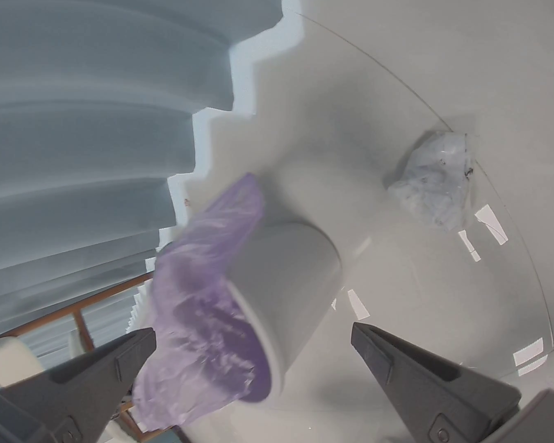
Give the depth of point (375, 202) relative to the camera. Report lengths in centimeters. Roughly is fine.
32cm

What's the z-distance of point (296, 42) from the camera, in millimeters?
316mm

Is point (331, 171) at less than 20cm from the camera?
no

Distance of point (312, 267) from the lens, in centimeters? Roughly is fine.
28cm

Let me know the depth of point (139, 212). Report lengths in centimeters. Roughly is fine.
51cm

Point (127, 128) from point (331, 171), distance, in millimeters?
394mm

